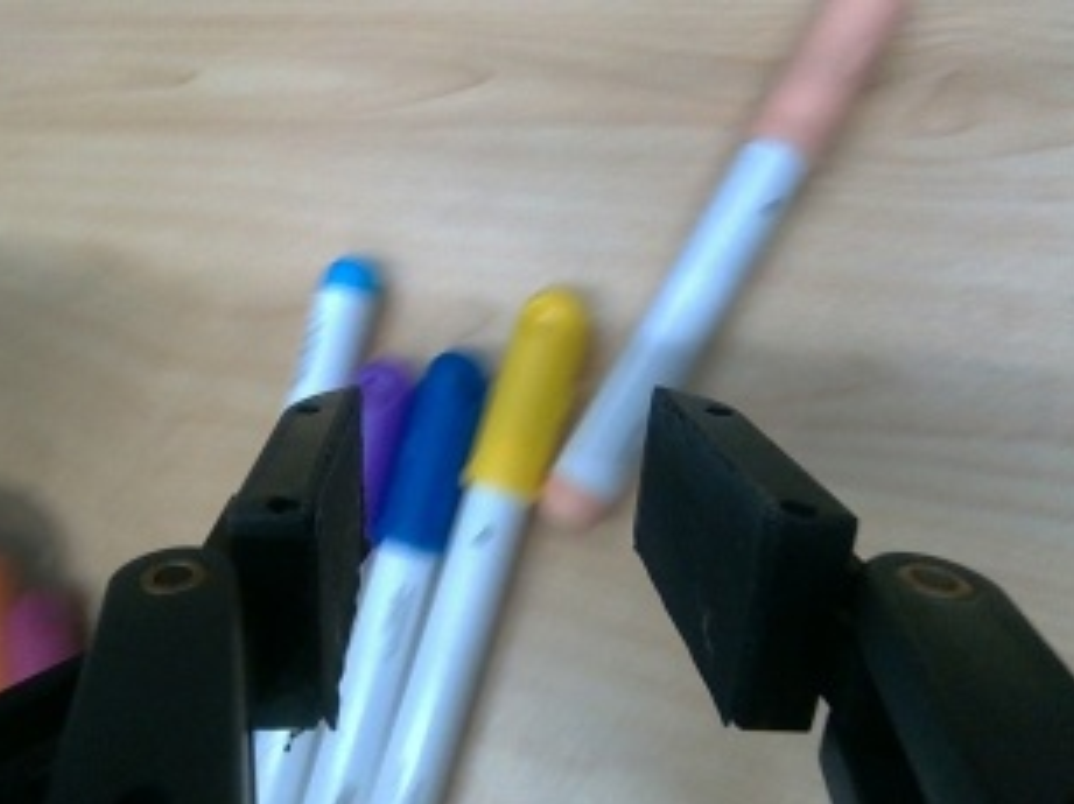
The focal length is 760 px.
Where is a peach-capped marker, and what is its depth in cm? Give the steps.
Location: (802, 110)
Opposite edges: (691, 239), (745, 271)
Size in the image = sqrt((745 - 691)^2 + (271 - 239)^2) = 63 px
Physical size ≈ 1.3 cm
Distance = focal length * physical size / size in the image = 760 * 1.3 / 63 = 15.7 cm
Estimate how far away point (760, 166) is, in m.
0.155
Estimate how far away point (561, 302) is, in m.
0.167
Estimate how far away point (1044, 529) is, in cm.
14.0
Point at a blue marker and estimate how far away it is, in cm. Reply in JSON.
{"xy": [421, 498], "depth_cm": 17.0}
